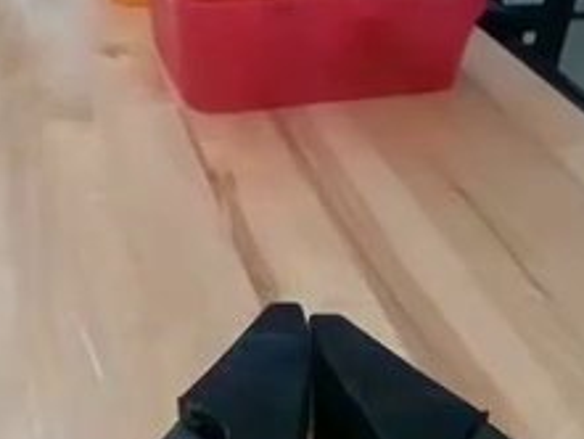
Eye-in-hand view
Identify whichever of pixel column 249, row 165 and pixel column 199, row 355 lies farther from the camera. It's pixel column 249, row 165.
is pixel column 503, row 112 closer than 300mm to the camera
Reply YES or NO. NO
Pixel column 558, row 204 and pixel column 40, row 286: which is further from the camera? Pixel column 558, row 204 is farther.
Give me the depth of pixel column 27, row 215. I'd say 387mm.
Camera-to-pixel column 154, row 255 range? Around 369mm.
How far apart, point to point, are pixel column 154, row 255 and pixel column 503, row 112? Just about 240mm.
